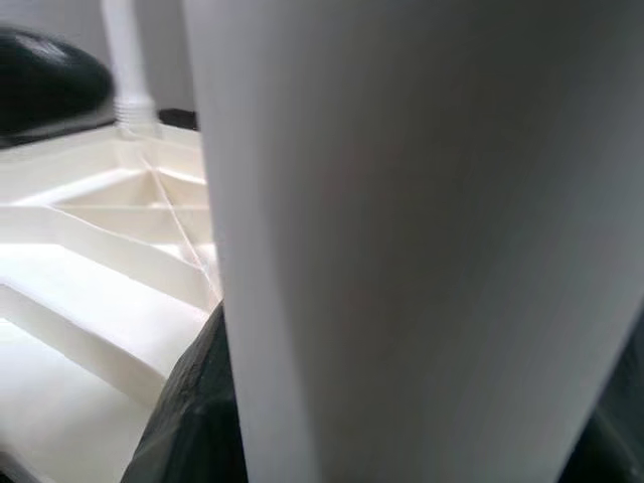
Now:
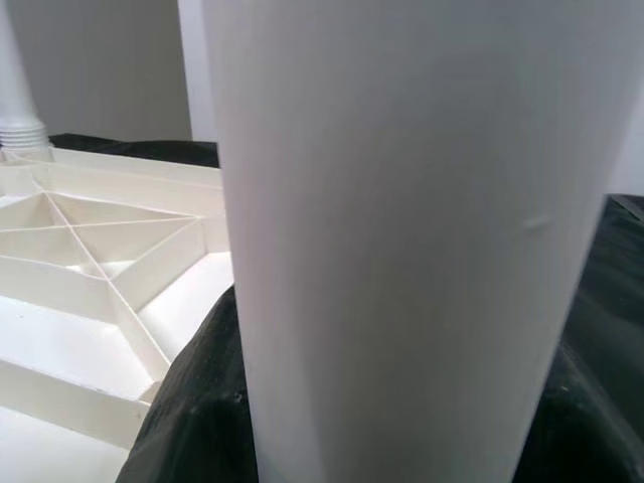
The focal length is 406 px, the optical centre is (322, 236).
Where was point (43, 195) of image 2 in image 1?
[150, 173]
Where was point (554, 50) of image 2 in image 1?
out of view
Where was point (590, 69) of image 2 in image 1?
out of view
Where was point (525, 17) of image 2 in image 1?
out of view
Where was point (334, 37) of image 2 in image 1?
out of view
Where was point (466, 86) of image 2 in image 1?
out of view
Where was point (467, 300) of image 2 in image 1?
out of view
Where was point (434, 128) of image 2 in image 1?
out of view
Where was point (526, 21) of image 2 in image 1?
out of view
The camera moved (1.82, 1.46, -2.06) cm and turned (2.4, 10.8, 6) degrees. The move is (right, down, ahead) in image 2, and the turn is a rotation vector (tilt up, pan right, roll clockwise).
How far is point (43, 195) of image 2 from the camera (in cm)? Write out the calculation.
Same point in image 1: (150, 173)
Lens distortion: small
Without the rotation = (150, 173) rotated by (-2.4, -10.8, -6) degrees = (46, 209)
Disparity in y = 209 - 195 = 14 px
Pixels from centre = 209 - 236 = -27 px
Depth = (focal length * move down - pixels from centre * move ahead) / disparity = (406 * 1.46 - (-27) * (-2.06)) / 14 = (592.76 - 55.62) / 14 = 537.14 / 14 = 38.4 cm
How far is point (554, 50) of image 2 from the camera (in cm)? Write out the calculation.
Same point in image 1: out of view, so can't triangulate
Depth by eye: about 4.2 cm
